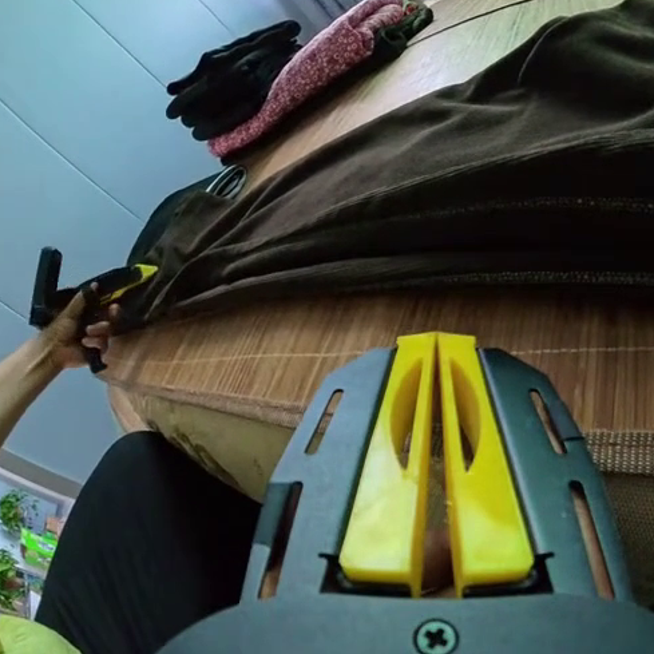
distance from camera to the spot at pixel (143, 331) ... 669mm
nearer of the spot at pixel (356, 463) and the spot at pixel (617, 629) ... the spot at pixel (617, 629)
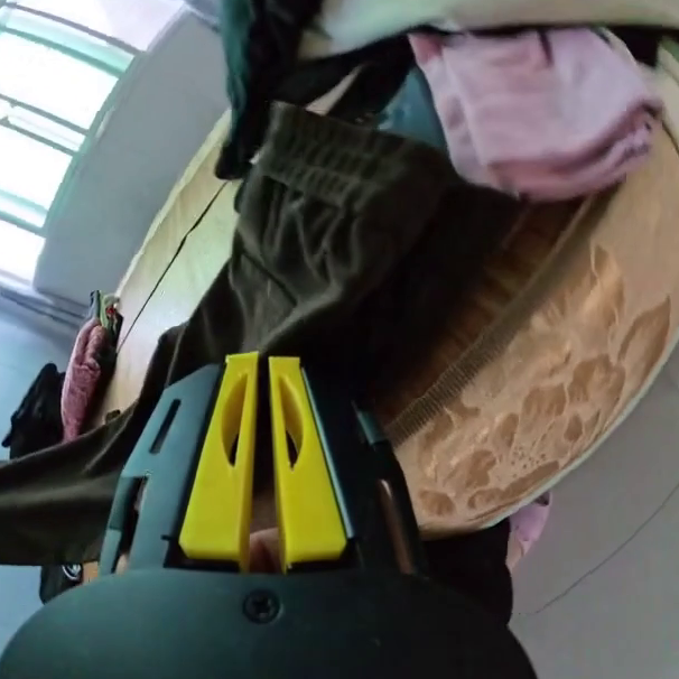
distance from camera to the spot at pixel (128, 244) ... 1903mm
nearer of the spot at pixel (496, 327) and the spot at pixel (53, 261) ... the spot at pixel (496, 327)
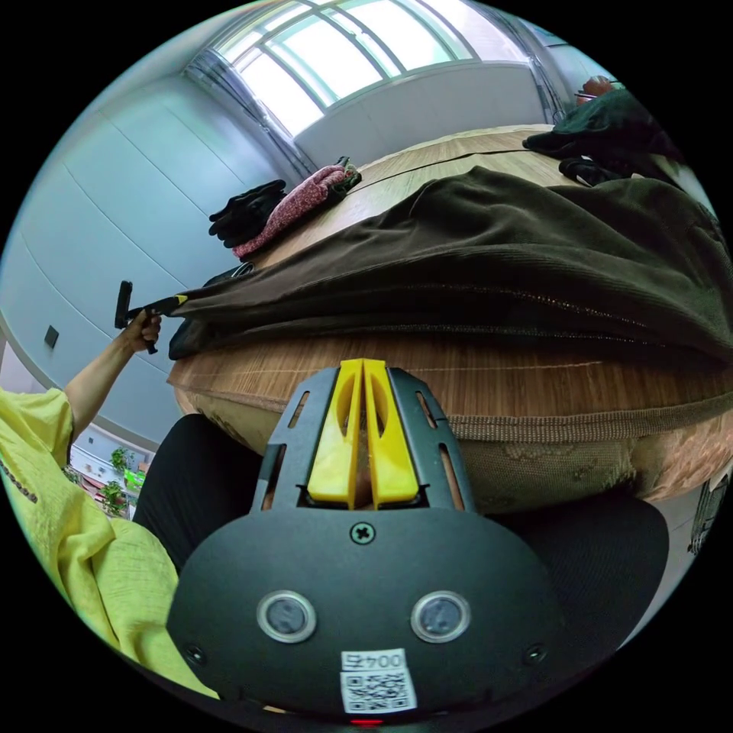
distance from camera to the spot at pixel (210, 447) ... 351mm
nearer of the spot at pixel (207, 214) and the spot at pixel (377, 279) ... the spot at pixel (377, 279)
